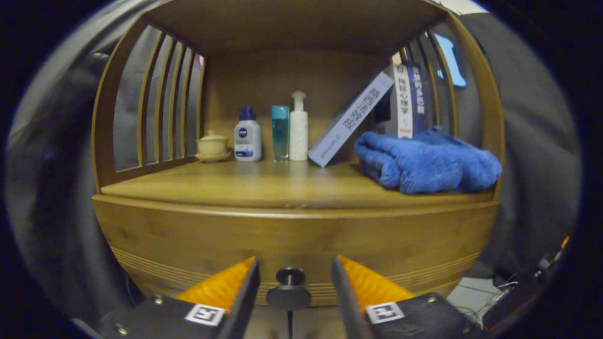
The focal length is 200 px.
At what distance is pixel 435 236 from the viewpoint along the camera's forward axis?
164 millimetres

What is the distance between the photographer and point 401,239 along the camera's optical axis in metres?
0.162

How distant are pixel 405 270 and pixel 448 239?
0.066 meters

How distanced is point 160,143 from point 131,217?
0.230 meters

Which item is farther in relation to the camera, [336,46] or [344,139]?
[336,46]

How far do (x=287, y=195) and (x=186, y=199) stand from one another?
3.95 inches

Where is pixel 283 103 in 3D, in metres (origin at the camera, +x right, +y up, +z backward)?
(-0.048, 0.203, -0.502)

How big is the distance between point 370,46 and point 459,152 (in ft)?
1.461

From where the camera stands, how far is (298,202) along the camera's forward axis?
168mm

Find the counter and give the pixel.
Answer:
(269, 184)

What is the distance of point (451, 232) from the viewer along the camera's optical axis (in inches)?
6.48

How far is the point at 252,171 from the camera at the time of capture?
0.313 metres

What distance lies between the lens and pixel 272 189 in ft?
0.657

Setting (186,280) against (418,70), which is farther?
(418,70)

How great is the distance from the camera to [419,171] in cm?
17.6

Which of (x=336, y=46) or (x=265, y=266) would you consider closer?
(x=265, y=266)

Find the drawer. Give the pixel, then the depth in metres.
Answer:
(293, 244), 0.158 metres

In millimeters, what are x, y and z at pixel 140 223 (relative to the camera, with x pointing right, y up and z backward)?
(-174, -62, -152)

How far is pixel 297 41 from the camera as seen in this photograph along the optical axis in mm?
424
